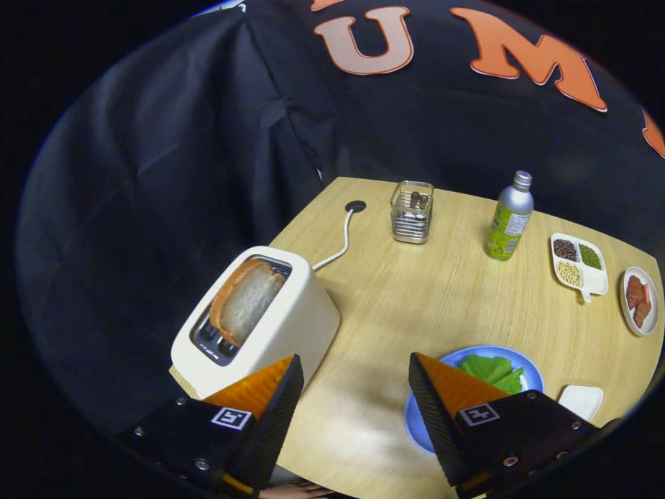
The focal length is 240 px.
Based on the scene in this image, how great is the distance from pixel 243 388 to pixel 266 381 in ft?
0.05

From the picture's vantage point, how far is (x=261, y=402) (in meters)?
0.08

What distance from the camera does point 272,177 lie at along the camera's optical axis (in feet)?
2.86

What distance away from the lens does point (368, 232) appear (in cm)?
53.5

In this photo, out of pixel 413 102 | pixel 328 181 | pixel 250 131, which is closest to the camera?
pixel 413 102

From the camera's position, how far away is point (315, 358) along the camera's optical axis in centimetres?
30.0

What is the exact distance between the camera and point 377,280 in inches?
16.94

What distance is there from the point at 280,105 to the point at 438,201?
720 millimetres

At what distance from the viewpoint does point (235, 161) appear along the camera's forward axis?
78.4 centimetres

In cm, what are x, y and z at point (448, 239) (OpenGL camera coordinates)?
(24.5, 2.6, -45.6)

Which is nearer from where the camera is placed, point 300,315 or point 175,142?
point 300,315

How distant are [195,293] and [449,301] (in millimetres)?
843

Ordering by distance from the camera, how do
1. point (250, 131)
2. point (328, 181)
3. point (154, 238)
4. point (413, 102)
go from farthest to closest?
point (328, 181) > point (250, 131) > point (154, 238) > point (413, 102)

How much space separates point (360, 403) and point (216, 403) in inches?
10.88

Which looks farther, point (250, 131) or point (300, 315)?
point (250, 131)

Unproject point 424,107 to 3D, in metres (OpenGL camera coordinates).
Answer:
(0.243, 0.465, -0.511)

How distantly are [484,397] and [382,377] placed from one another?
0.27 m

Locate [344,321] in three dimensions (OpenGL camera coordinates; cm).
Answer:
(1.9, -13.8, -38.1)

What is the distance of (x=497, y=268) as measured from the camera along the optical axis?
0.37 metres

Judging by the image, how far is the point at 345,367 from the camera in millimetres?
317

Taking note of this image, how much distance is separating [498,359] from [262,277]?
33.2 centimetres

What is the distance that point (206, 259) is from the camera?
800mm

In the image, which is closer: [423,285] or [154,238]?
[423,285]
